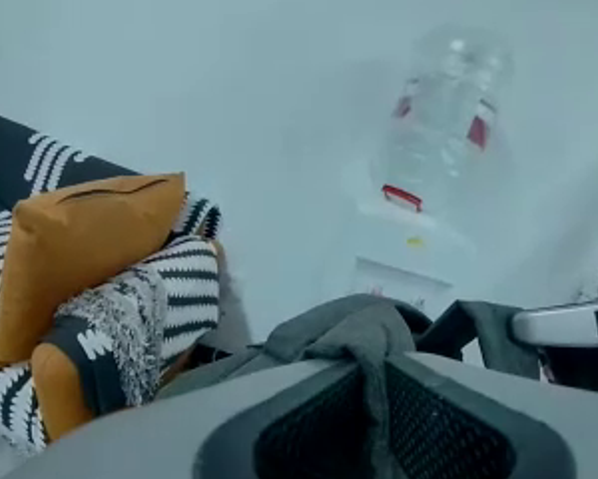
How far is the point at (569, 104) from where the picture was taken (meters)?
0.737 meters
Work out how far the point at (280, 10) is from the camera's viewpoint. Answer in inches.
32.8 inches
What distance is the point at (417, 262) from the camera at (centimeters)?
64.3 centimeters
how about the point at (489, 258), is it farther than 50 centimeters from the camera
yes
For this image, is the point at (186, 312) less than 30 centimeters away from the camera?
no
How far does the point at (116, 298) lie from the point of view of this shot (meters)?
0.556 meters
